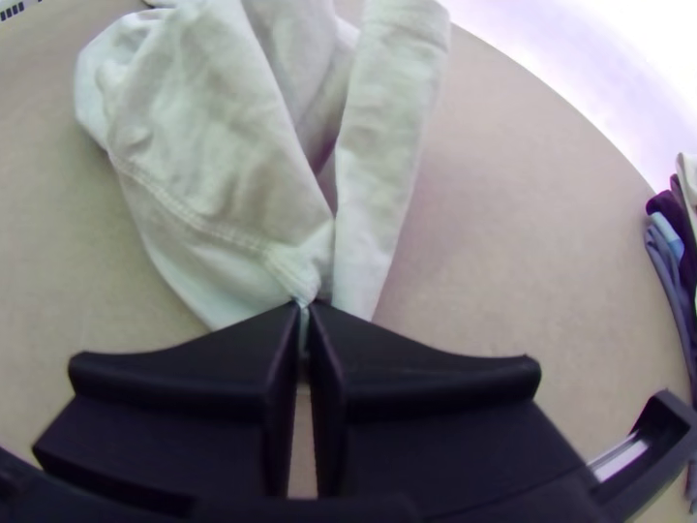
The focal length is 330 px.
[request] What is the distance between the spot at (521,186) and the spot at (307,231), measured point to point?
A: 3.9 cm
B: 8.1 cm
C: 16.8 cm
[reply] C
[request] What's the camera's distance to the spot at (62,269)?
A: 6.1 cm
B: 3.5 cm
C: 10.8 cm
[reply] C
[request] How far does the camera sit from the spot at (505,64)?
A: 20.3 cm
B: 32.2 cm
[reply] B
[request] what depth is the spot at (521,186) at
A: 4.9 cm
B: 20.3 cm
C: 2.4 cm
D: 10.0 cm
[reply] B
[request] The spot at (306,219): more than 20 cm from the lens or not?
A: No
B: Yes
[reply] A
